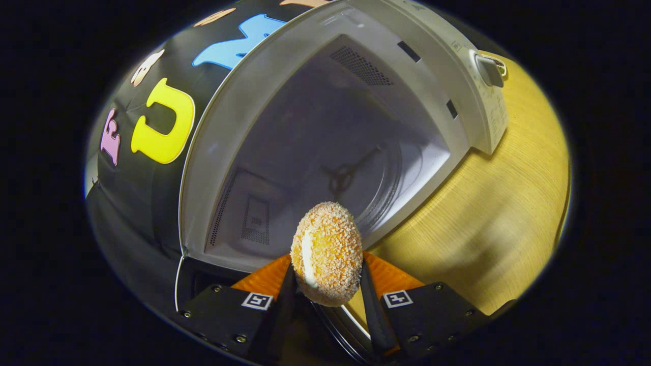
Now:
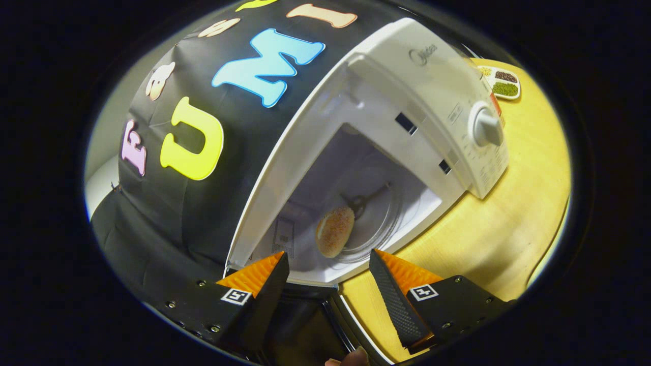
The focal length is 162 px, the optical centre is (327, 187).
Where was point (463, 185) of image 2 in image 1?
[468, 138]
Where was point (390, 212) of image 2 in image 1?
[387, 176]
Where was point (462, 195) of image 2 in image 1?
[466, 154]
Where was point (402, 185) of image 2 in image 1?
[398, 144]
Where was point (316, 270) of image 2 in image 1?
hidden
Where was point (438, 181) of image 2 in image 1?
[447, 125]
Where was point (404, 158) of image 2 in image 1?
[411, 85]
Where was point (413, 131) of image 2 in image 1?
[417, 60]
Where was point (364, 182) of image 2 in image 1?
[349, 150]
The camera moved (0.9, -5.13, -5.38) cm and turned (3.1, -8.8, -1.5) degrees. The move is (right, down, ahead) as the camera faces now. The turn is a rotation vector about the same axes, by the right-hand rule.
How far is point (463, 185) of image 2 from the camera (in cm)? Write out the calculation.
Match in image 1: (468, 138)
Lens distortion: too large to triangulate
Estimated depth ≈ 16.1 cm
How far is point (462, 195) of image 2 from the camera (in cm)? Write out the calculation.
Match in image 1: (466, 154)
Lens distortion: too large to triangulate
Estimated depth ≈ 18.3 cm
